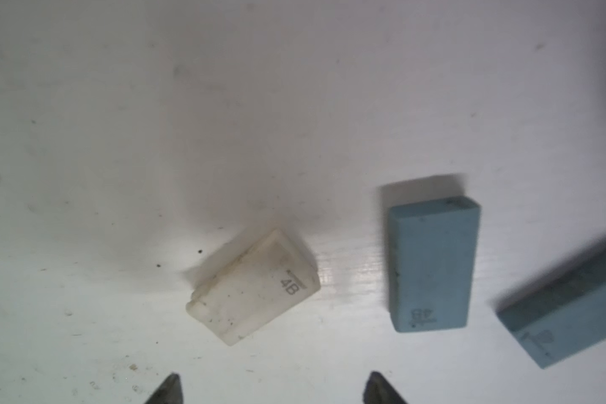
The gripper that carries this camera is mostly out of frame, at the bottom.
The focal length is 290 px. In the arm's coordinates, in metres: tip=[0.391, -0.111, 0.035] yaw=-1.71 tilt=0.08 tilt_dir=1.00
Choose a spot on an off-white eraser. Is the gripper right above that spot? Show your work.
Off-white eraser: pixel (270, 278)
Where the gripper would land: (281, 327)
Error right in the image ≈ -0.003 m
Error up in the image ≈ 0.030 m
Image right, in the arm's axes = (cos(yaw), sin(yaw)) = (cos(-1.71), sin(-1.71)) = (-0.139, -0.990)
Image up, in the arm's axes = (-sin(yaw), cos(yaw)) = (0.990, -0.139)
Move = error right * image right + error up * image up = -0.003 * (-0.139, -0.990) + 0.030 * (0.990, -0.139) = (0.030, -0.001) m
Target = tip + move = (0.391, -0.111) + (0.030, -0.001) = (0.421, -0.112) m
Length of the move = sqrt(0.030^2 + (-0.001)^2) = 0.030 m
Lined up (within 0.02 m)? 0.030 >= 0.02, so no
